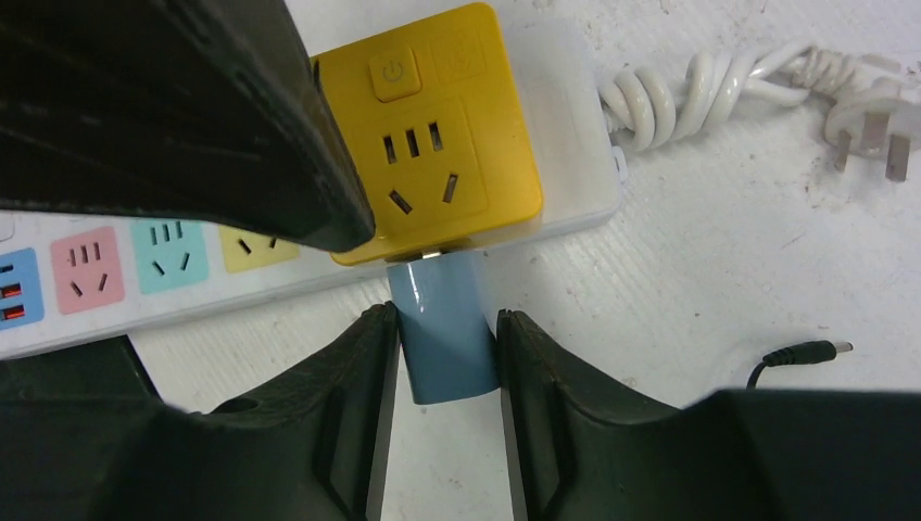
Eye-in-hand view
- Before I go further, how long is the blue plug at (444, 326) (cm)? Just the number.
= 4.1
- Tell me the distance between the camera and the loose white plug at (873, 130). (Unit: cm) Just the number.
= 17.8
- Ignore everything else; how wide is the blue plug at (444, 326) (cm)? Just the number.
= 2.5
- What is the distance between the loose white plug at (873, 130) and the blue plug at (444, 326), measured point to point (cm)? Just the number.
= 18.2
